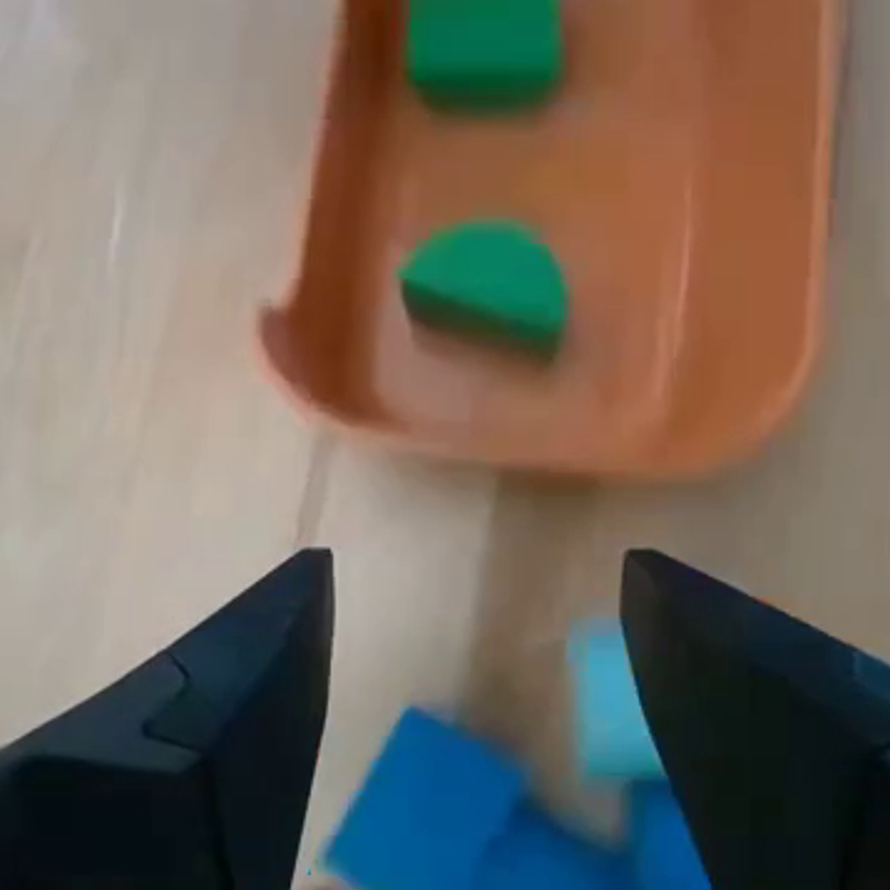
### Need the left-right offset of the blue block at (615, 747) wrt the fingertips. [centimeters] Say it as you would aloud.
four centimetres to the right

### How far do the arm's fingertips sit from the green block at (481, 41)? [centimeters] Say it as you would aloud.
sixteen centimetres

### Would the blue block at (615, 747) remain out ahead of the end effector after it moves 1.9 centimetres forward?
yes

